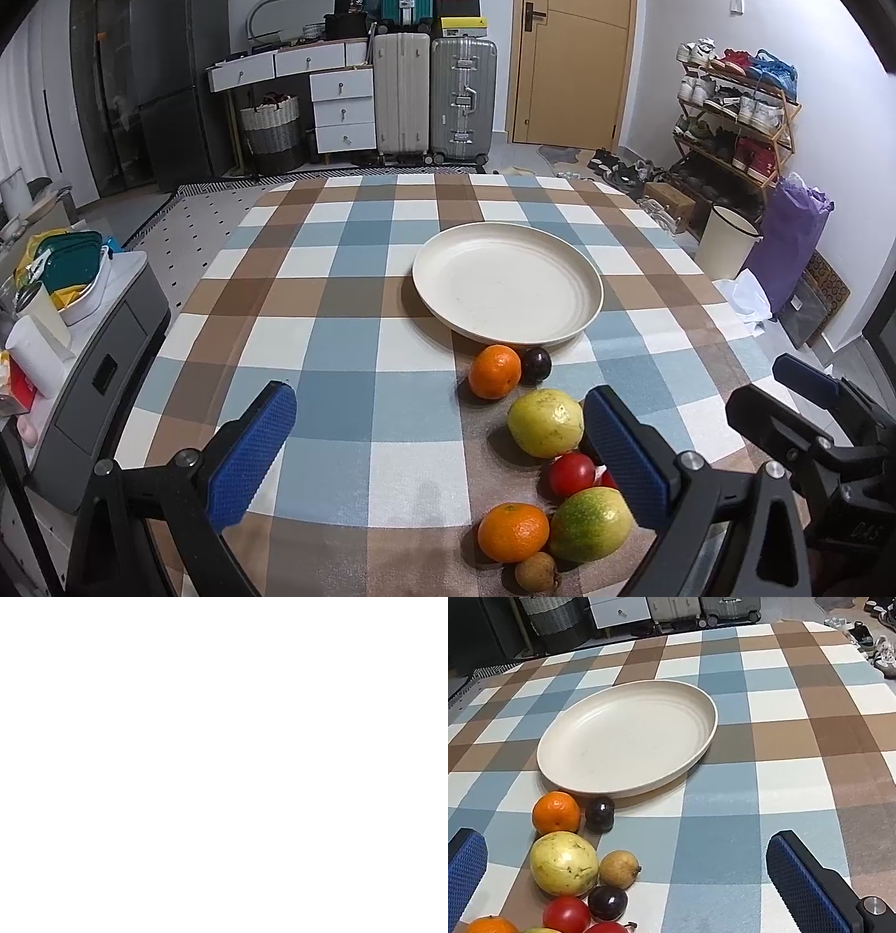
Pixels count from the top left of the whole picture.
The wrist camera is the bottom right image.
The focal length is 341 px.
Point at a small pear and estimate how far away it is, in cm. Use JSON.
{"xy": [619, 869], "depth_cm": 22.4}
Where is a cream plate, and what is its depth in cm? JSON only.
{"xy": [626, 737], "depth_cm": 38.5}
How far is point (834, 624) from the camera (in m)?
1.197
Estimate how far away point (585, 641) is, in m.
2.129
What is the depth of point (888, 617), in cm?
131.1
